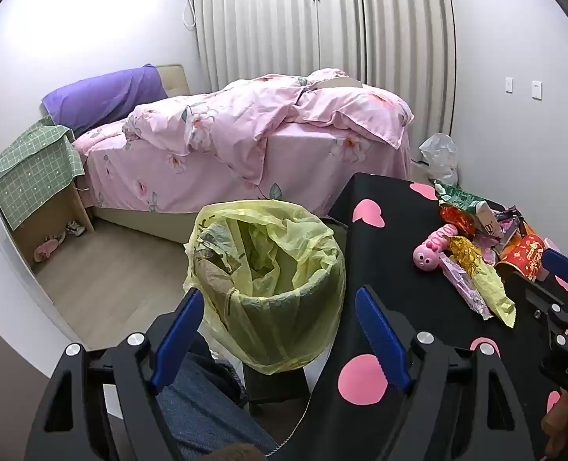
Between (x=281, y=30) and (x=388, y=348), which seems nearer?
(x=388, y=348)

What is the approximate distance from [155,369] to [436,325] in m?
0.264

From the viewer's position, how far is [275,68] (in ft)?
6.741

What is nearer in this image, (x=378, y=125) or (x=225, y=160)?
(x=378, y=125)

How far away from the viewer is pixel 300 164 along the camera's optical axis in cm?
65.7

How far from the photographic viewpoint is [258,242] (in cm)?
42.7

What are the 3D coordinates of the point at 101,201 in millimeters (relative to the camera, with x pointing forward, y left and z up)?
(1180, 1151, 183)

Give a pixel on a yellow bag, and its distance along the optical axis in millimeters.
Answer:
(269, 282), 405 millimeters

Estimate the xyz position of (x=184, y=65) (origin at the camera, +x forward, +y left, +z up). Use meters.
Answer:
(2.040, 1.100, 1.844)

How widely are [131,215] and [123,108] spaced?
103.6cm

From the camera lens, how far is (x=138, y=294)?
888 millimetres

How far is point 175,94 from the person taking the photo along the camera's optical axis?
6.324 ft

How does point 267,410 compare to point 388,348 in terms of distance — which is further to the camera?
point 267,410

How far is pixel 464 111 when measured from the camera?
1.388 metres

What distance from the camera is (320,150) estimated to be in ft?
2.017

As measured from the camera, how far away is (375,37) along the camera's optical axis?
153.1 centimetres

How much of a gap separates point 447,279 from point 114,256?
1.420 metres

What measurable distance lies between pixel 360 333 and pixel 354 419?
0.281ft
